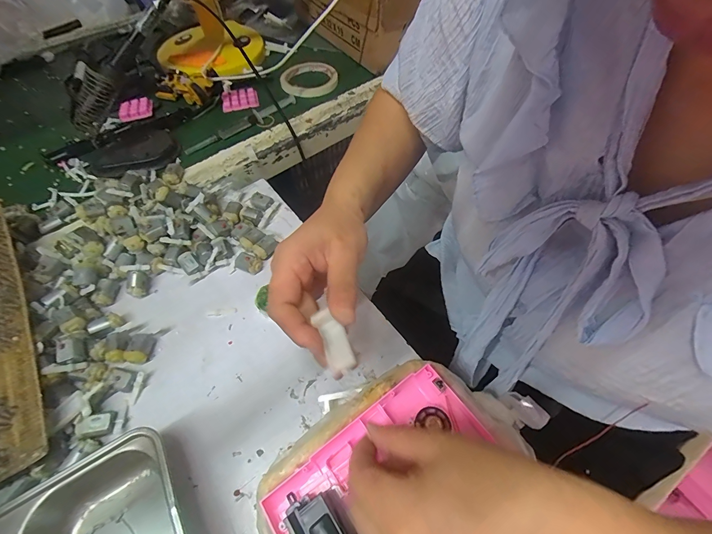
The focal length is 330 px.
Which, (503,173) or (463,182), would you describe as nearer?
(503,173)

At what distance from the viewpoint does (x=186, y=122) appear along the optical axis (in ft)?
1.75

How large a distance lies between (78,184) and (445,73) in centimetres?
50.9

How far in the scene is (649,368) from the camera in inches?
7.87

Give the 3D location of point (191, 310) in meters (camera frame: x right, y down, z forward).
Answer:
(-0.179, 0.047, 0.358)

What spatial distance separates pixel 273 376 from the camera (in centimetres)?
32.0

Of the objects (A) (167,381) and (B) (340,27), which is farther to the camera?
(B) (340,27)

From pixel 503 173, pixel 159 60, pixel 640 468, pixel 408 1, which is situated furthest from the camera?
pixel 159 60

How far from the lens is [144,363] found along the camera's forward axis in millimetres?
328

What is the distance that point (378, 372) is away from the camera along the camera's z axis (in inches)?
12.64

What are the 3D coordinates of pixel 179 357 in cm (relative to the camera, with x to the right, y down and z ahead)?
(-17.9, 9.2, 33.4)

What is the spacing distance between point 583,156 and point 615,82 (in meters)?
0.04

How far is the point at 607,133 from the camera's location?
16.9 centimetres

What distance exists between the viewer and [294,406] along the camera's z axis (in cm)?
30.6

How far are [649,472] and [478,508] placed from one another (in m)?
0.36

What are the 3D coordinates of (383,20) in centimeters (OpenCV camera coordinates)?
(4.3, -38.8, 51.7)

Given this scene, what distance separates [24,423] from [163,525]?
0.14m

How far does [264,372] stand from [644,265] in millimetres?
303

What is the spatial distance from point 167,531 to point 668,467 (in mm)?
496

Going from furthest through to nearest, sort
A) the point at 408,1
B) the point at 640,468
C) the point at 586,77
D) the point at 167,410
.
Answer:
the point at 408,1
the point at 640,468
the point at 167,410
the point at 586,77

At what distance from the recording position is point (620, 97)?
163 mm

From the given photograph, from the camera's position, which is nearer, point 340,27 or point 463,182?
point 463,182

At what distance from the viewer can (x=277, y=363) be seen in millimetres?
326
